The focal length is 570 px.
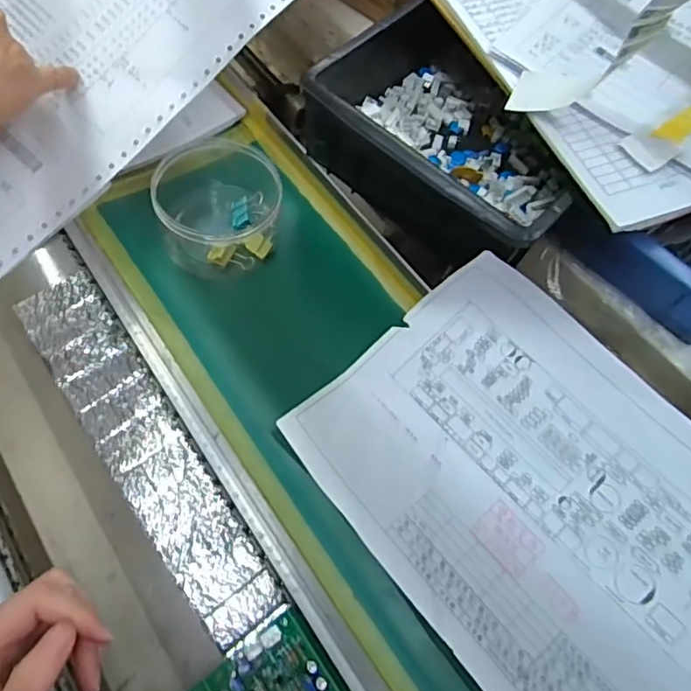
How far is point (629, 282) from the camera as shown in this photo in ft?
1.390

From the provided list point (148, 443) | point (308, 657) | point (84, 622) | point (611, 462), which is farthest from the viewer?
point (148, 443)

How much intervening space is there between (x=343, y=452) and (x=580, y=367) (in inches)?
6.74

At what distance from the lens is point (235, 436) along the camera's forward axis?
390mm

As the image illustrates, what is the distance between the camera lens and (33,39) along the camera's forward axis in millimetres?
370

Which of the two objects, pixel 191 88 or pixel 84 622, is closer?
pixel 84 622

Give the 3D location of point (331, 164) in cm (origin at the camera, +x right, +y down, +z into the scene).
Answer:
(-1.3, -14.9, 45.0)

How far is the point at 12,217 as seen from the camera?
356 millimetres

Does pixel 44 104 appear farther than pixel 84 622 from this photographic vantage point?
Yes

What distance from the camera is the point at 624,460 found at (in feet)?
1.279

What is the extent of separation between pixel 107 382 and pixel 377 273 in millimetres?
261

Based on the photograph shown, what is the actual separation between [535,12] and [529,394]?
28.2 cm

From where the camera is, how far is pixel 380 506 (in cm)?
38.7

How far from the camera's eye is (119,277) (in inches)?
16.67

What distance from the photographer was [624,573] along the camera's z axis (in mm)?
368

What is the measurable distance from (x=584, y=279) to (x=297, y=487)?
26.4 cm

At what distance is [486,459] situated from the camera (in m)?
0.398

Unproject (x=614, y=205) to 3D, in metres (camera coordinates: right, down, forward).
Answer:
(0.163, -0.087, 0.357)

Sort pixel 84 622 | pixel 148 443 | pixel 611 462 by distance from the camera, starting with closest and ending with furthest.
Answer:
pixel 84 622 < pixel 611 462 < pixel 148 443

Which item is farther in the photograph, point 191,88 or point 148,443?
point 148,443

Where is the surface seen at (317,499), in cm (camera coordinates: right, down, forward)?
(-2.1, 10.0, 38.4)

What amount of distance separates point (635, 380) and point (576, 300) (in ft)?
0.276

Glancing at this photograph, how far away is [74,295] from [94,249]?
0.116 meters
